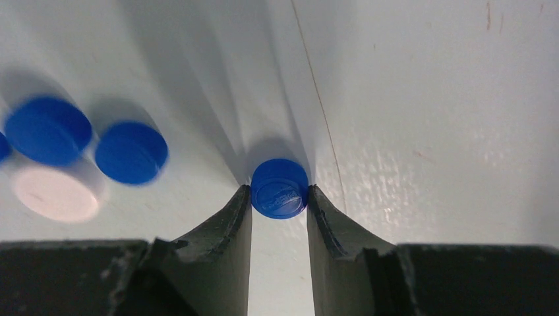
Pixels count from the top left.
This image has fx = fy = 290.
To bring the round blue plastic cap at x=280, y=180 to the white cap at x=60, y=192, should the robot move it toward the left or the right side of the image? left
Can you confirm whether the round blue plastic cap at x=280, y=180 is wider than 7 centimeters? No
